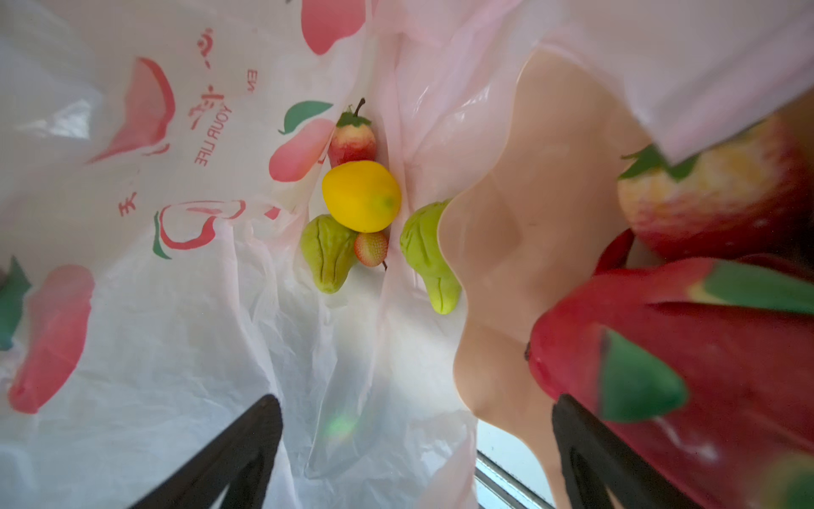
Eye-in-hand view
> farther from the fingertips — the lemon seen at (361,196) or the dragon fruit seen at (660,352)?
The lemon
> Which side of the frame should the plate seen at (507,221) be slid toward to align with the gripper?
Left
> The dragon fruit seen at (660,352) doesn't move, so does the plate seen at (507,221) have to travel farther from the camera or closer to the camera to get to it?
Closer
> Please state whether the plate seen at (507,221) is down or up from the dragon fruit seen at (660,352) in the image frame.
Up
